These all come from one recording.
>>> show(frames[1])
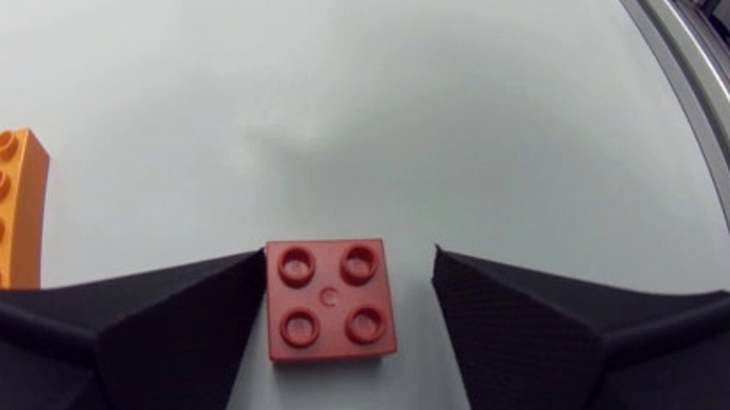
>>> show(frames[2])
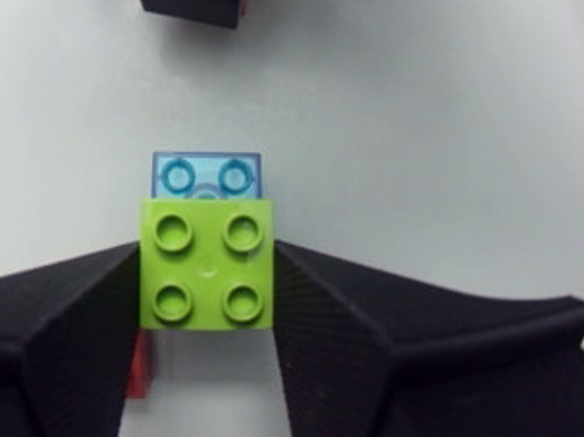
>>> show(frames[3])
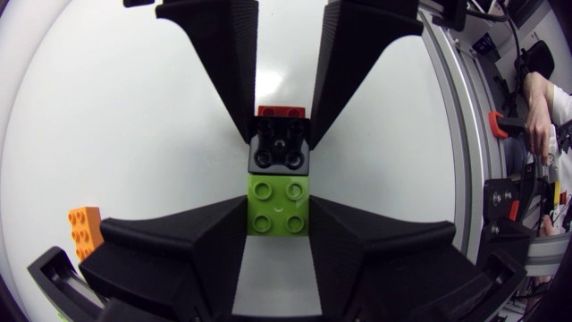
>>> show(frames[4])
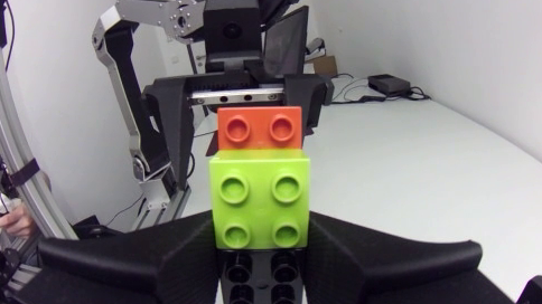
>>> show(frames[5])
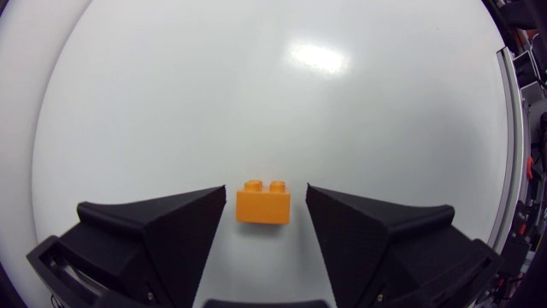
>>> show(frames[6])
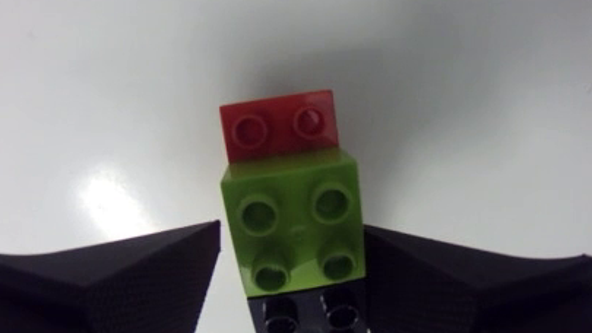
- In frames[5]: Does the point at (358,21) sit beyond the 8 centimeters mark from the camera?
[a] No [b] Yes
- b
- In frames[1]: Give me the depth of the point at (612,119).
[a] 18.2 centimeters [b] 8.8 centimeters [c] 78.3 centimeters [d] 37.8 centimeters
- a
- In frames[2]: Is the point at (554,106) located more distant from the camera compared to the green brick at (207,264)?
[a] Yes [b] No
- a
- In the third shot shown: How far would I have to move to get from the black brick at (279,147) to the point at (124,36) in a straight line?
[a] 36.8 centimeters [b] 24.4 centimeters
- b
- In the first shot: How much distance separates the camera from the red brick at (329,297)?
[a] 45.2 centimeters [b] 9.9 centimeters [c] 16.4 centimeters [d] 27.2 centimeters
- b
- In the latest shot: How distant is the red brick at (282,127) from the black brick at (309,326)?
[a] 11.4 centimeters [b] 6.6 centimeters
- b
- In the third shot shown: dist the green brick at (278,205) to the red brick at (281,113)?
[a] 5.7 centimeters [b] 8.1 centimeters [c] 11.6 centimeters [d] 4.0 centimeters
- a
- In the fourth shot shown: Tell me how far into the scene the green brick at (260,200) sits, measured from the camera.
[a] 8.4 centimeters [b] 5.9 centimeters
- a
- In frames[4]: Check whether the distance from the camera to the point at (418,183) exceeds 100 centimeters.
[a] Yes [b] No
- b
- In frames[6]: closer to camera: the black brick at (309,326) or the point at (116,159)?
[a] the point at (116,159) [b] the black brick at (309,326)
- b
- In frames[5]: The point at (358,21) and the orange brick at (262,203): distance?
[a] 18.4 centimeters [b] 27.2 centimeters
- a
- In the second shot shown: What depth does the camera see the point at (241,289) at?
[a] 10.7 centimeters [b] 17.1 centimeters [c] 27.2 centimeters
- a
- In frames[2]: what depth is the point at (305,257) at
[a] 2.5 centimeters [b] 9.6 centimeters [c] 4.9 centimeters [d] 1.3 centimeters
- b
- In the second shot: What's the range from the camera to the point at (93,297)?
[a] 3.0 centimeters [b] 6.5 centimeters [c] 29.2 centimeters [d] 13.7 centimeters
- b
